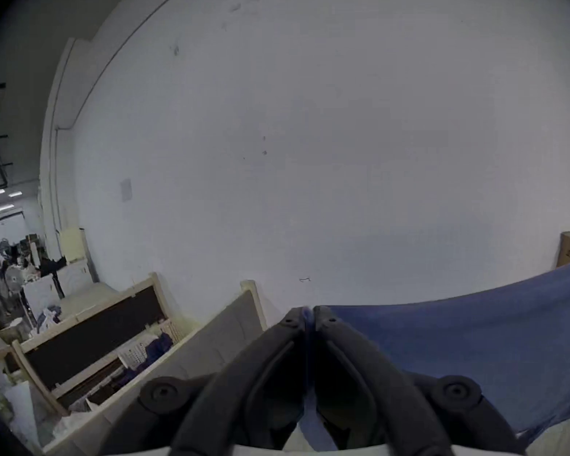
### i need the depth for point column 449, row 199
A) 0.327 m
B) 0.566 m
B)

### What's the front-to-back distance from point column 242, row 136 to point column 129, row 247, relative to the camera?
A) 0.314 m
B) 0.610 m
B)

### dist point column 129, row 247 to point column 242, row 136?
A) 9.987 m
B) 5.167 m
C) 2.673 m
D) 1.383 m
D)

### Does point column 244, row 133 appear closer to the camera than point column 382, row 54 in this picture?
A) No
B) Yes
A)

